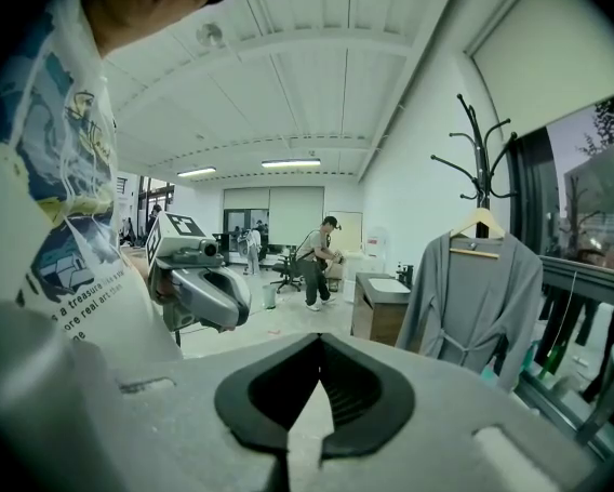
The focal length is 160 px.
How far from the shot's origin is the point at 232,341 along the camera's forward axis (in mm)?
1549

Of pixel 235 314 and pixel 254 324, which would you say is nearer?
pixel 235 314

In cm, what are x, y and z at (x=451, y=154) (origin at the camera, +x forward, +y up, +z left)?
(79.7, 65.0, -98.5)

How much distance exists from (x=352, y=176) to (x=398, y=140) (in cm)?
234.2

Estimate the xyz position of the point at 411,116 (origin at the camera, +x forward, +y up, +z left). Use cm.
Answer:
(133.2, 147.3, -113.5)

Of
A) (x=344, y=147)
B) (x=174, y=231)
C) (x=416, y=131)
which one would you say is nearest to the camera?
(x=174, y=231)

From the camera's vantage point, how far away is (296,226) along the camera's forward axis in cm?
446.1

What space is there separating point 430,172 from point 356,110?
5.206ft

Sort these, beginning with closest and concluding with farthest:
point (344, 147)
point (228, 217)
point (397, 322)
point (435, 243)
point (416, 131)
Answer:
point (435, 243), point (397, 322), point (416, 131), point (344, 147), point (228, 217)

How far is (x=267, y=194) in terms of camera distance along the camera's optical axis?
4.507 meters

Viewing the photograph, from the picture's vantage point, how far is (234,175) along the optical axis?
4.428 metres

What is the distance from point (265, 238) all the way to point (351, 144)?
3.255 metres

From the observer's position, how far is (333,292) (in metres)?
3.062

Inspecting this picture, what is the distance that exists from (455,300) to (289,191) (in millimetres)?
4453

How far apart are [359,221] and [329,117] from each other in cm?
249.5

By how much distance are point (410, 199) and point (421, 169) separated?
0.340 metres

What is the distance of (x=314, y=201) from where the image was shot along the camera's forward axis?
4.336 m

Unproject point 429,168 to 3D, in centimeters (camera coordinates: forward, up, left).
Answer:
(109.3, 67.3, -102.9)

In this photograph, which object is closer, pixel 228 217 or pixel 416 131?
pixel 416 131

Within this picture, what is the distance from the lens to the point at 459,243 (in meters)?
0.445

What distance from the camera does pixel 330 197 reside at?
420.3 centimetres

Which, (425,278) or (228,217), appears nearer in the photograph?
(425,278)

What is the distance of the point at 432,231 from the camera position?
106.3 cm
